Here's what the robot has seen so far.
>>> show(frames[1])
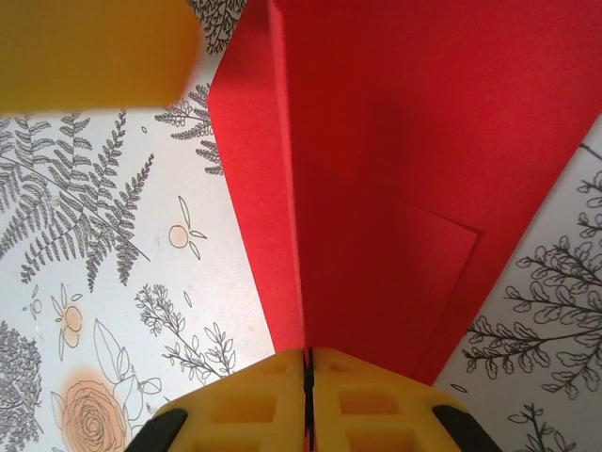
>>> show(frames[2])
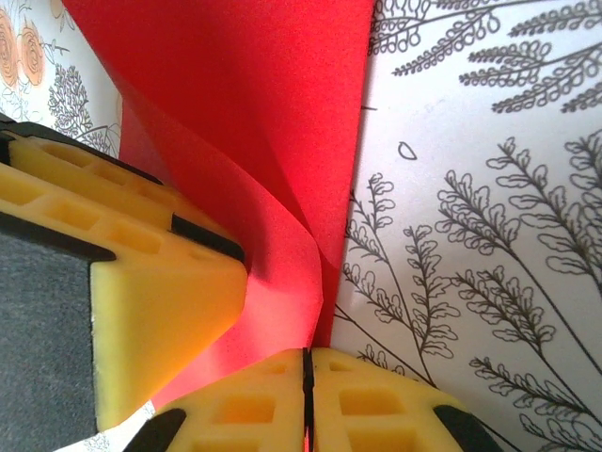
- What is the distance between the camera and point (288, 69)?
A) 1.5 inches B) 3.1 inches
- B
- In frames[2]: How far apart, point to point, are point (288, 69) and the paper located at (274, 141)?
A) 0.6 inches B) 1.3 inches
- A
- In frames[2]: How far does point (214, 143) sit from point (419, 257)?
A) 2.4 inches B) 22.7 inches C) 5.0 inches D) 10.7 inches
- A
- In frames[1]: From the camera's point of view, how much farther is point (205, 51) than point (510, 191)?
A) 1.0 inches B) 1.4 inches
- B
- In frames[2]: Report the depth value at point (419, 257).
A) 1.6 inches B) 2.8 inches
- B
